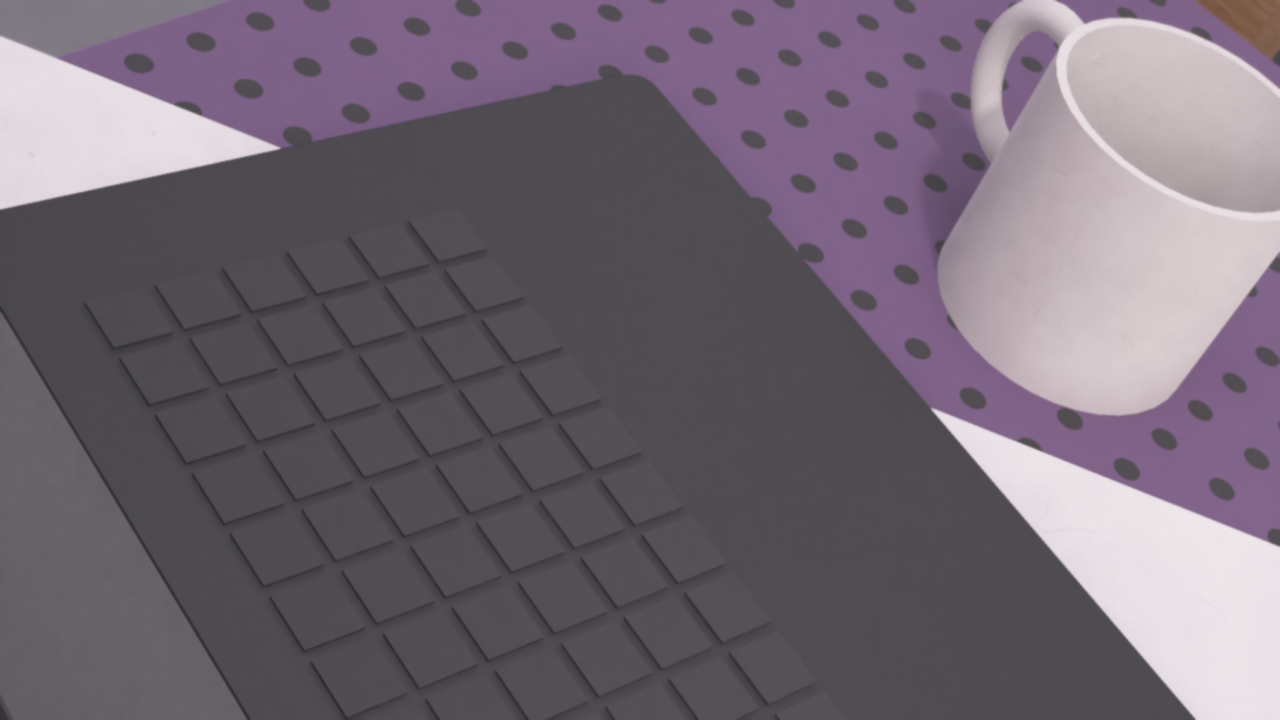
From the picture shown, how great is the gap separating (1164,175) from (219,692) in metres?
0.36

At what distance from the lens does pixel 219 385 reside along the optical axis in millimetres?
510

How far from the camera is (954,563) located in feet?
1.80

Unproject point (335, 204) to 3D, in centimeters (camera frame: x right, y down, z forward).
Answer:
(-8.2, -4.2, 56.6)

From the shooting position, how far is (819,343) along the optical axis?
1.935 feet

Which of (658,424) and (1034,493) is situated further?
(1034,493)

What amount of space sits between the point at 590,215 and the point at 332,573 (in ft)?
0.51

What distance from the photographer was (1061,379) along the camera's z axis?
0.62 metres

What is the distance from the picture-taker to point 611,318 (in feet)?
1.87

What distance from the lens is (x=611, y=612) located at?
50.2cm

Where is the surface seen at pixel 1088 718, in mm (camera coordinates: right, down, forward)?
(113, 90, 527)

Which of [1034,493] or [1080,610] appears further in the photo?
[1034,493]

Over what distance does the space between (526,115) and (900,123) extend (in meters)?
0.14

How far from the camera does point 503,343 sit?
0.55 meters

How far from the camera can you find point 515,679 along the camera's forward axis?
47.9cm

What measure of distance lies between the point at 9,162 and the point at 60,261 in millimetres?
49

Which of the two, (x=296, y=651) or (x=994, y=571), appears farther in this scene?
(x=994, y=571)

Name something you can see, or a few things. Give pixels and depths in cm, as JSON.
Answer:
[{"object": "mug", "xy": [1099, 234], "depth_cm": 58.3}]
